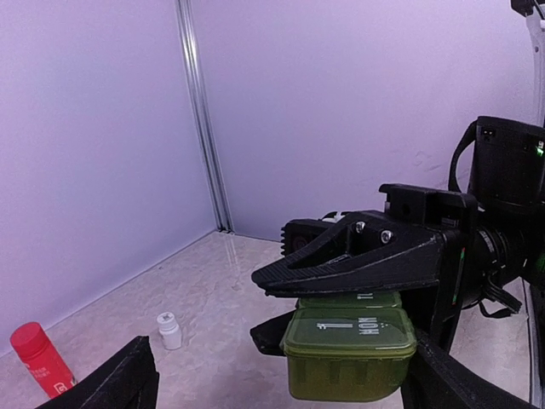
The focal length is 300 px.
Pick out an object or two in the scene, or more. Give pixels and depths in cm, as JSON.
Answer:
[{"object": "small white bottle", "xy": [169, 329], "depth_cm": 36.8}, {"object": "containers", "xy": [348, 351], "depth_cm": 8.0}, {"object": "red bottle", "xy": [38, 359], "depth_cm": 25.1}]

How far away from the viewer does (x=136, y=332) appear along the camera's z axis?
41.8 centimetres

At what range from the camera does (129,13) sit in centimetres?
54.7

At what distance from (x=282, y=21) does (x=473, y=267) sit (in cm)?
59.4

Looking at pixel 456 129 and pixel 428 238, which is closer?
pixel 428 238

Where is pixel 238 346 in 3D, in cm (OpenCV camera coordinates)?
(-4.7, 19.0, 37.4)

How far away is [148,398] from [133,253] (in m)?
0.608

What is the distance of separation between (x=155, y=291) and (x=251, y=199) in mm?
351

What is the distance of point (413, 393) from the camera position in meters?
0.079

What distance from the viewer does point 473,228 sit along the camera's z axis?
0.124 metres

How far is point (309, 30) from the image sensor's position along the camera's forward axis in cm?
52.7

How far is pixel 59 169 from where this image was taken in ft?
1.565

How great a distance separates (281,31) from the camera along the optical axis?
0.561 metres

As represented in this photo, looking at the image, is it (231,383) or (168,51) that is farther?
(168,51)

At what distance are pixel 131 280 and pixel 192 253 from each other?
0.157m

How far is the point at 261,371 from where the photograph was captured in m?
0.326

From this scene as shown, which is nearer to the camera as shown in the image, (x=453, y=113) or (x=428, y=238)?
(x=428, y=238)

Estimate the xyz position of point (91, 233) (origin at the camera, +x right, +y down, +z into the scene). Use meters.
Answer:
(-0.375, 0.059, 0.542)
